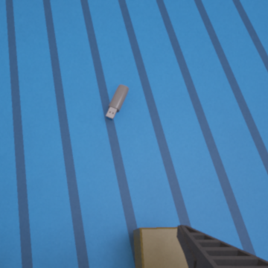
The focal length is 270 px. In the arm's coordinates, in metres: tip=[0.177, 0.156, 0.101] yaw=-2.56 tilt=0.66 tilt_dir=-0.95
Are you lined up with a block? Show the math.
Block: pixel (157, 248)
Spot straight below the gripper: (89, 235)
Gap right in the picture ≈ 0.052 m
Gap up in the picture ≈ -0.009 m
Picture right, in the arm's axes = (cos(yaw), sin(yaw)) = (cos(-2.56), sin(-2.56)) = (-0.836, -0.549)
Picture up, in the arm's axes = (-sin(yaw), cos(yaw)) = (0.549, -0.836)
Move = gap right · picture right + gap up · picture up = 0.052 · (-0.836, -0.549) + (-0.009) · (0.549, -0.836) = (-0.048, -0.021) m
Target = tip + move = (0.177, 0.156) + (-0.048, -0.021) = (0.129, 0.135) m
Distance to move = √((-0.048)² + (-0.021)²) = 0.052 m
Lined up (within 0.02 m)? 0.052 ≥ 0.02, so no
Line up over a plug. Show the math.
Plug: pixel (117, 101)
Spot straight below the gripper: (89, 235)
Gap right in the picture ≈ 0.027 m
Gap up in the picture ≈ 0.134 m
Picture right, in the arm's axes = (cos(yaw), sin(yaw)) = (cos(-2.56), sin(-2.56)) = (-0.836, -0.549)
Picture up, in the arm's axes = (-sin(yaw), cos(yaw)) = (0.549, -0.836)
Move = gap right · picture right + gap up · picture up = 0.027 · (-0.836, -0.549) + 0.134 · (0.549, -0.836) = (0.051, -0.127) m
Target = tip + move = (0.177, 0.156) + (0.051, -0.127) = (0.228, 0.029) m
Distance to move = √(0.051² + (-0.127)²) = 0.137 m
Lined up already (within 0.02 m)? 0.137 ≥ 0.02, so no
